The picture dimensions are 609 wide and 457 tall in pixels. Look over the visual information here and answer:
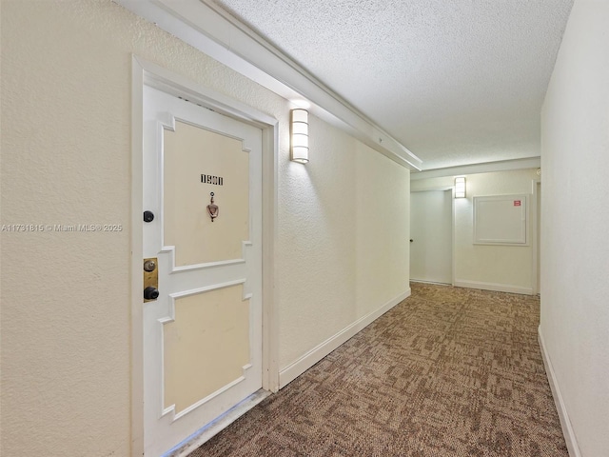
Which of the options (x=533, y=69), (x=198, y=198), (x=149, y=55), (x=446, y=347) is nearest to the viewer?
(x=149, y=55)

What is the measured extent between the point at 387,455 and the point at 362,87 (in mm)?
2555

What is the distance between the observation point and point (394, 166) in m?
4.41

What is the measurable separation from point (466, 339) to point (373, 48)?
297 centimetres

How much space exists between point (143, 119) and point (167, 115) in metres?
0.16

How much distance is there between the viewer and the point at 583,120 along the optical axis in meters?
1.39

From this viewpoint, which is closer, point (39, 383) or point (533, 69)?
point (39, 383)

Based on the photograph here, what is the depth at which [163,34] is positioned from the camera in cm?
146

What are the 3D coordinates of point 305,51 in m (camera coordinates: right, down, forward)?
(0.01, -1.17, 1.95)

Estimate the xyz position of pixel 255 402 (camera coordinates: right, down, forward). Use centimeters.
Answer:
(-34, 121, 204)

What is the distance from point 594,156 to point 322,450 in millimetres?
1936

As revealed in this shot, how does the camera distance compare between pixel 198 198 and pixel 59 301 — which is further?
pixel 198 198

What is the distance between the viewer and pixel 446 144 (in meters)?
4.08

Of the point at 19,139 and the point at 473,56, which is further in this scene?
the point at 473,56

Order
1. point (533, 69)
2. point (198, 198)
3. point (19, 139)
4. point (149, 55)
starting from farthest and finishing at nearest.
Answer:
point (533, 69) > point (198, 198) > point (149, 55) > point (19, 139)

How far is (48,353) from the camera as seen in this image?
43.4 inches

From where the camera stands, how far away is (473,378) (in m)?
2.37

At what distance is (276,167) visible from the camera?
2150 millimetres

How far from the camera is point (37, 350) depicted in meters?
1.08

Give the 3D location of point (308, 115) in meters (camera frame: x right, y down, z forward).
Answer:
(0.04, -0.98, 2.54)

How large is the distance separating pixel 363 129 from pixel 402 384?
244cm

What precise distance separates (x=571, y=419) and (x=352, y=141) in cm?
275

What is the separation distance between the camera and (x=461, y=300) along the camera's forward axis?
15.5 ft
